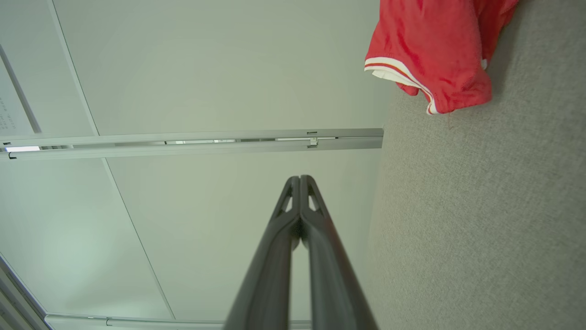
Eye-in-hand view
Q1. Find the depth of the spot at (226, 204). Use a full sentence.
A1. The estimated depth of the spot at (226, 204) from the camera is 60.4 centimeters.

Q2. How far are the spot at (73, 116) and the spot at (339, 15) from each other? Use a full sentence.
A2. The segment joining the spot at (73, 116) and the spot at (339, 15) has a length of 64.0 centimeters.

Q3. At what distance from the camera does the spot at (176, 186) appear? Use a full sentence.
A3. The camera sees the spot at (176, 186) at a depth of 58.1 centimeters.

